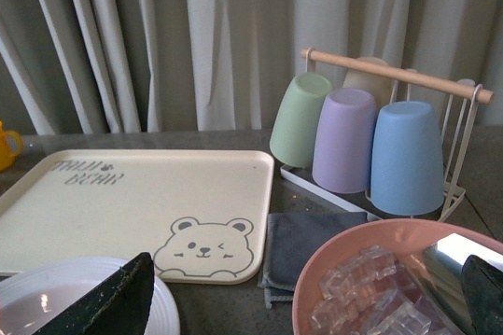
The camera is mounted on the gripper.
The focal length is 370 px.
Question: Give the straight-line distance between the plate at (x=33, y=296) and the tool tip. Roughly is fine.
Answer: Around 36 centimetres, I'd say.

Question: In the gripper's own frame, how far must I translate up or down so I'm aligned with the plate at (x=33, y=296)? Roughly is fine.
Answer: Shift 20 centimetres down.

